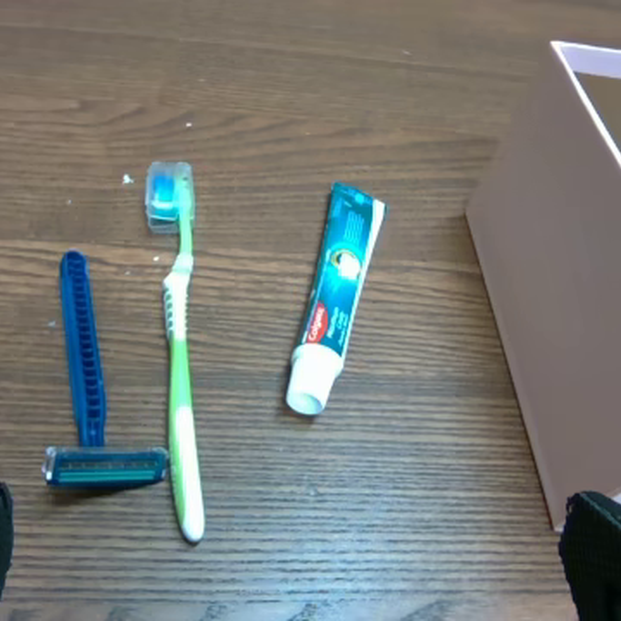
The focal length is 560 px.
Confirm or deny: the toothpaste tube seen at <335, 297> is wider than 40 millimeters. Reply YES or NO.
NO
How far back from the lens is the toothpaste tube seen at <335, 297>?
24.8 centimeters from the camera.
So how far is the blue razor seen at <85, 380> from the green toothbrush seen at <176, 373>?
Straight line: 3.5 centimeters.
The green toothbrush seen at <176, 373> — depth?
I'd estimate 23.0 centimeters.
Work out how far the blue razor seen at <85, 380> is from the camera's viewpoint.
Around 21.8 centimeters.
